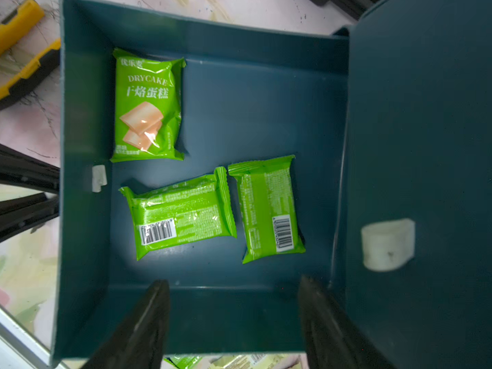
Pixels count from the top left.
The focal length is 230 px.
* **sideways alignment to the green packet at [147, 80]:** left by 62 mm
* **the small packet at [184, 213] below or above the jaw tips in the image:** above
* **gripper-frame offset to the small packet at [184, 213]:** left by 37 mm, down by 21 mm, forward by 74 mm
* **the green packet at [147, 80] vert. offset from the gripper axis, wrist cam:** up by 62 mm
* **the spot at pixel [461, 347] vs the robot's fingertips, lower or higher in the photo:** lower
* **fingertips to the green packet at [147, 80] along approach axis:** 108 mm
